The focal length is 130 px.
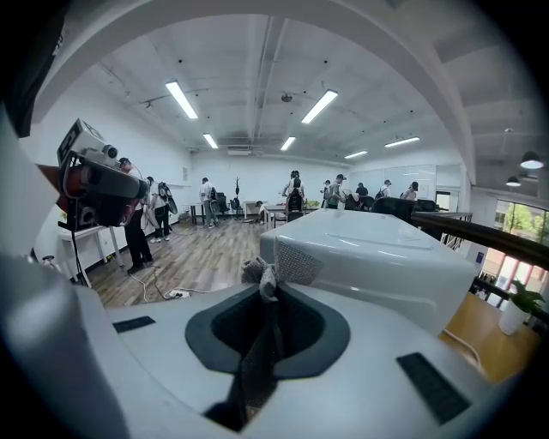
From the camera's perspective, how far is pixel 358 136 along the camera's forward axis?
4.221m

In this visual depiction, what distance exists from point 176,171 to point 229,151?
227.4cm

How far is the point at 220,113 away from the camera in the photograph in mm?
3033

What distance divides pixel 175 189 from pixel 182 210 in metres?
0.901

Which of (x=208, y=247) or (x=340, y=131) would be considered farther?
(x=340, y=131)

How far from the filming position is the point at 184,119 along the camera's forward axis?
111.55 inches

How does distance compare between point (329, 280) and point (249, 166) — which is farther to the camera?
point (249, 166)

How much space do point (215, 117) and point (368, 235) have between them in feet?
15.501

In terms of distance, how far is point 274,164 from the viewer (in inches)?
216.10

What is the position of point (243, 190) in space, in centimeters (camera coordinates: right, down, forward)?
(-137.4, -117.5, 554.1)

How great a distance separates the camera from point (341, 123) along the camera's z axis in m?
3.558

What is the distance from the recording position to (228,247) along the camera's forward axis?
2.589 metres

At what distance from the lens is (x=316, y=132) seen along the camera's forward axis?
4337 millimetres

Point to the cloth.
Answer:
(255, 343)

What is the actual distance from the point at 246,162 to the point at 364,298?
5.996 metres

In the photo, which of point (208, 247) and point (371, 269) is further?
point (208, 247)

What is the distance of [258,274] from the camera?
108mm

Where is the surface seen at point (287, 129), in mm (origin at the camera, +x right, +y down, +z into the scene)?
(493, -3283, 4316)
